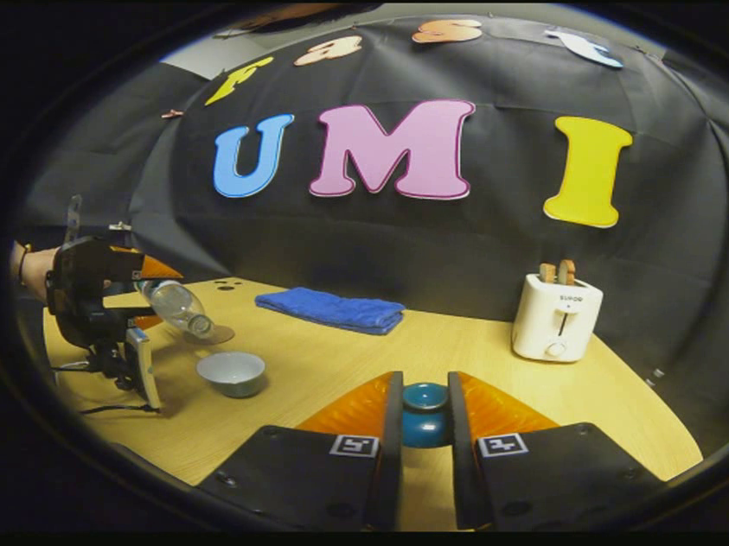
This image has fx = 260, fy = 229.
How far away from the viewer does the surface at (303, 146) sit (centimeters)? 59.1
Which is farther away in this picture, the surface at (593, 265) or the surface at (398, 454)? surface at (593, 265)
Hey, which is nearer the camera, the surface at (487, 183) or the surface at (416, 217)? surface at (487, 183)
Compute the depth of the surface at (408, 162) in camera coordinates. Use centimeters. 50.8
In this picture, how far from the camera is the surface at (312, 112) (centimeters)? 55.0
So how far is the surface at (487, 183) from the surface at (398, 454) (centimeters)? 53.4
